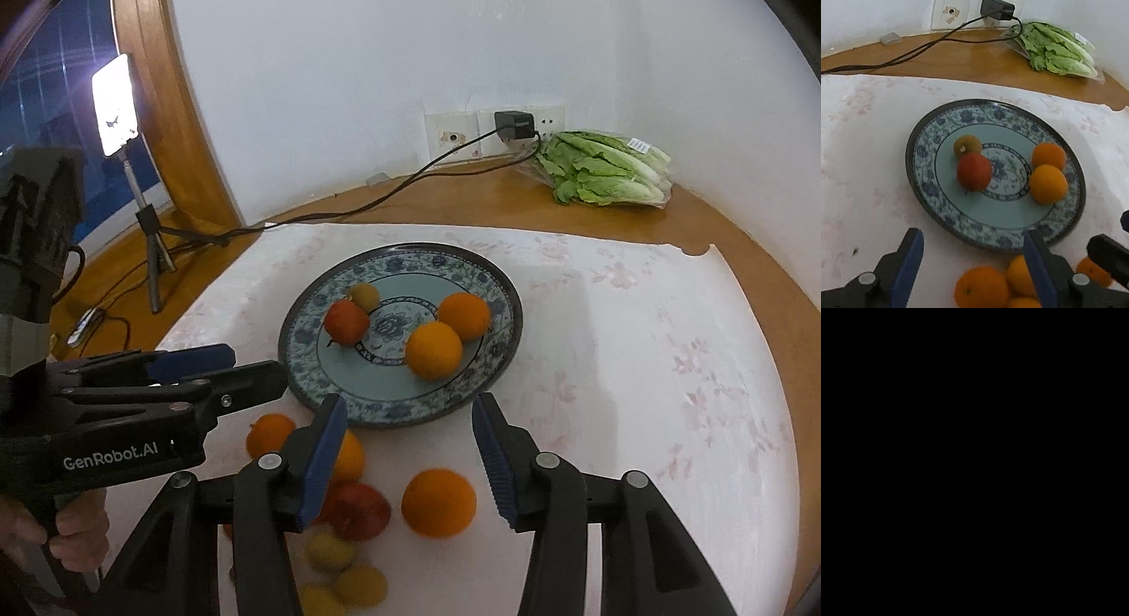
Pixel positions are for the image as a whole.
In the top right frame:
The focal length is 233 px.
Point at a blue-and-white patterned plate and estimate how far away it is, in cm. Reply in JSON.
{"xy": [921, 158], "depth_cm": 20.1}
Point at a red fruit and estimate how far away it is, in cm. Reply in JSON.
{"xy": [974, 171], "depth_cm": 18.3}
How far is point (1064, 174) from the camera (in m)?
0.23
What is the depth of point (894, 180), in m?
0.19
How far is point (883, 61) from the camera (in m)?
0.32
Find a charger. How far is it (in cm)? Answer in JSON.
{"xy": [997, 9], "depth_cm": 39.8}
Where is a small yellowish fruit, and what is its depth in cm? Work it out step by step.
Pixel: (967, 145)
Opposite edges: (952, 149), (980, 141)
Size in pixels = sqrt((980 - 952)^2 + (149 - 141)^2) = 29 px
Actual size: about 2.6 cm
Depth = focal length * actual size / size in pixels = 233 * 2.6 / 29 = 20.9 cm
